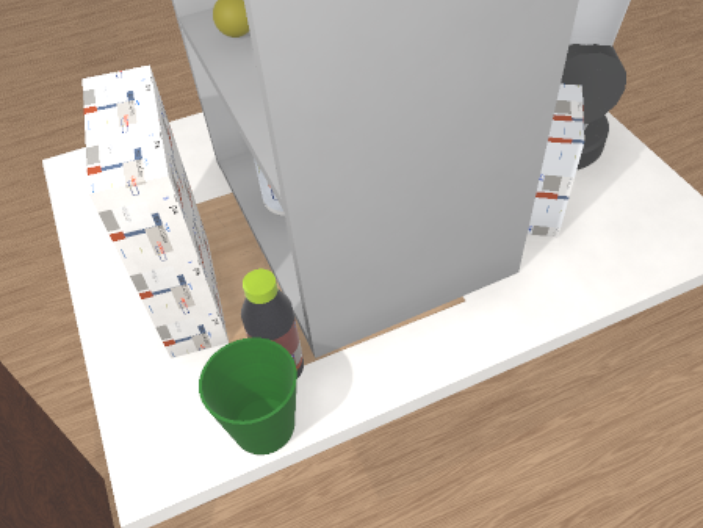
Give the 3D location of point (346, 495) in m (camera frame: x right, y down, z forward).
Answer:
(-0.011, 0.543, 1.565)

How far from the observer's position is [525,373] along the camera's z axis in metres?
1.743

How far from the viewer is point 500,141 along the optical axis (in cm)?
59.5

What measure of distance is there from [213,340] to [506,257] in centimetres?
33.3

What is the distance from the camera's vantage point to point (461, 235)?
67.2cm

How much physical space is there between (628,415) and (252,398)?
4.181ft

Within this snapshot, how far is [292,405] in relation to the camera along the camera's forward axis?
1.980 ft

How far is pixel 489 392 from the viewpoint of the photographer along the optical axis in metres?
1.715

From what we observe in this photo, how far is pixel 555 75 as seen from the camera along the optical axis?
0.565m

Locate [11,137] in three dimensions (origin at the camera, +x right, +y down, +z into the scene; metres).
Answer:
(-1.245, -0.464, 2.486)

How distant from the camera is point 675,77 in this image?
8.214 feet

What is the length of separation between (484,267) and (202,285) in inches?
11.88

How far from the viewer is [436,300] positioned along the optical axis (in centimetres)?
73.9

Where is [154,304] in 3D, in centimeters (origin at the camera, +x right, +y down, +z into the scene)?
(-19.1, 4.0, 65.4)

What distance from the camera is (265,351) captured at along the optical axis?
0.633 meters
